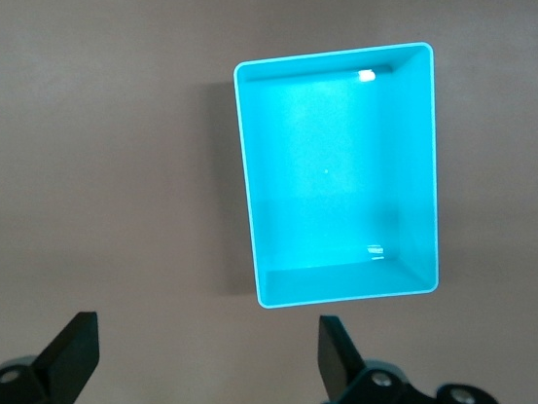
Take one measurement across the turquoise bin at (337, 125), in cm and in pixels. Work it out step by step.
Actual size ≈ 25.7 cm
Edge pixels: (246, 185), (435, 166)
Size in pixels = √((435 − 246)² + (185 − 166)²) = 190 px
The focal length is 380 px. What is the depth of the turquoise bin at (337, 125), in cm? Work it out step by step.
Distance = focal length × actual size / size in pixels = 380 × 25.7 / 190 = 51.4 cm
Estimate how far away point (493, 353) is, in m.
0.616
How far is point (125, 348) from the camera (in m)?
0.625
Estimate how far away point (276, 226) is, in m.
0.586
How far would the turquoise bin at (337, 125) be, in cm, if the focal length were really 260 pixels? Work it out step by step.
Distance = focal length × actual size / size in pixels = 260 × 25.7 / 190 = 35.2 cm
